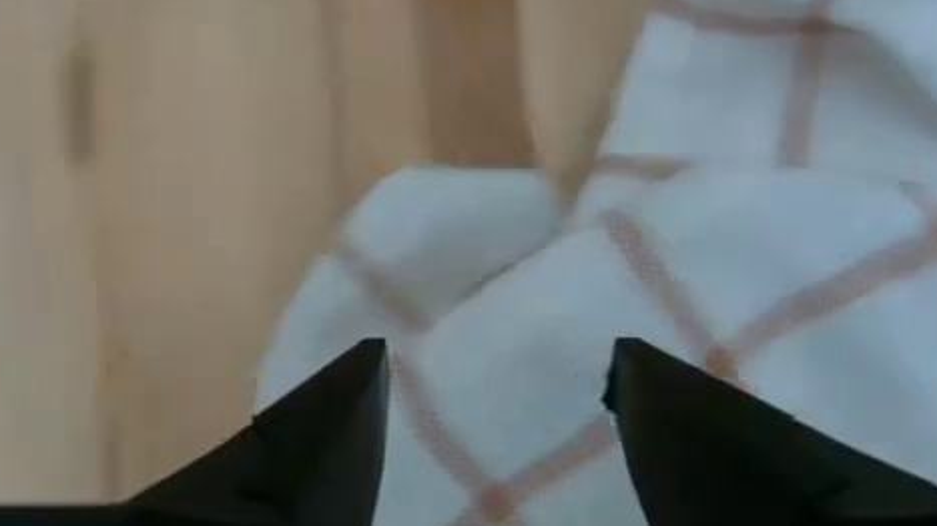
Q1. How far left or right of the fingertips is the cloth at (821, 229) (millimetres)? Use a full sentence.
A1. Measured left/right from the fingertips, the cloth at (821, 229) sits 77 mm to the right.

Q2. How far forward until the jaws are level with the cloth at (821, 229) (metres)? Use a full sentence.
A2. The cloth at (821, 229) lies ahead of the gripper tips, along the gripper axis, by 0.048 m.

